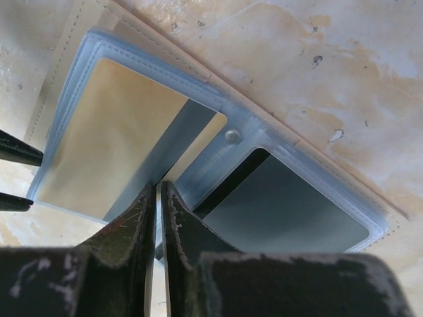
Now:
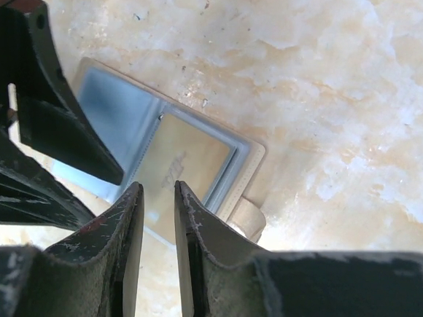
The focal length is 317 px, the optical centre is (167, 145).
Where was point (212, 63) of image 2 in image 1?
[387, 64]
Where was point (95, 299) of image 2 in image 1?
on the gripper
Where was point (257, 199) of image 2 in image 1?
hidden
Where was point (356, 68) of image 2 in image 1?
out of view
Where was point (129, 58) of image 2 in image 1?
[201, 11]
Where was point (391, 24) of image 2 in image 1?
out of view
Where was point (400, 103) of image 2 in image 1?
out of view
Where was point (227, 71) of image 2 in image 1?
[414, 89]
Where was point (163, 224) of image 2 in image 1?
hidden
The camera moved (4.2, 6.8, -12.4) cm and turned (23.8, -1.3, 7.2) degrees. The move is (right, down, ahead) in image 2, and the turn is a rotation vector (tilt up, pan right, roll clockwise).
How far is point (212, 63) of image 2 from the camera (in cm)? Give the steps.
In image 1: (387, 64)
Lens distortion: small
Without the rotation = (387, 64) rotated by (-23.8, 1.3, -7.2) degrees = (386, 170)
Parallax in x = 386 - 212 = 174 px
Pixels from centre = 386 - 167 = 219 px
Depth = (focal length · move right - pixels from centre · move ahead) / parallax = (317 · 4.2 - 219 · (-12.4)) / 174 = (1331.4 - (-2715.6)) / 174 = 4047 / 174 = 23.3 cm
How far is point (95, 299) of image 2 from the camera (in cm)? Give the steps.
In image 1: it moves with the camera, so can't triangulate
Estimated depth ≈ 5.5 cm
